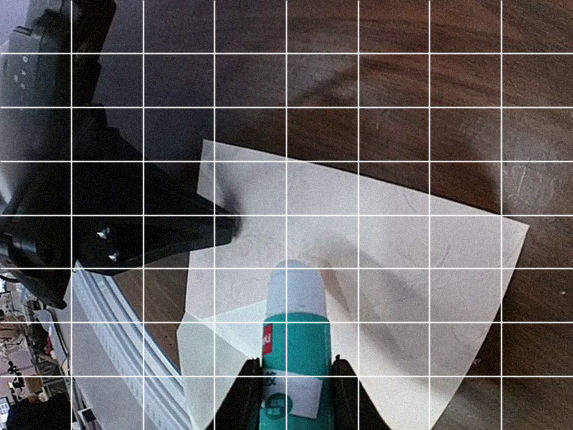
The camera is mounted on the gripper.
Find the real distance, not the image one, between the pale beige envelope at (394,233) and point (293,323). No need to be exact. 0.05 m
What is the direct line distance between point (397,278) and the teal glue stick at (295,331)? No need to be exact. 0.05 m
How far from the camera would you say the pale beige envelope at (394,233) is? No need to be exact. 0.11 m
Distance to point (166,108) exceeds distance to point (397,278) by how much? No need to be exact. 0.08 m
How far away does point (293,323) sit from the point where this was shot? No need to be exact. 0.09 m
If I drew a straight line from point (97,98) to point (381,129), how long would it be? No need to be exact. 0.32 m
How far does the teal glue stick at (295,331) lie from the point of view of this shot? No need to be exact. 0.09 m
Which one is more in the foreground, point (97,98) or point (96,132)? Point (96,132)
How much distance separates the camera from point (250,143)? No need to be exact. 0.15 m
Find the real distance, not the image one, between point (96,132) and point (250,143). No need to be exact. 0.08 m
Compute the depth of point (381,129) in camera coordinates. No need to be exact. 0.11 m
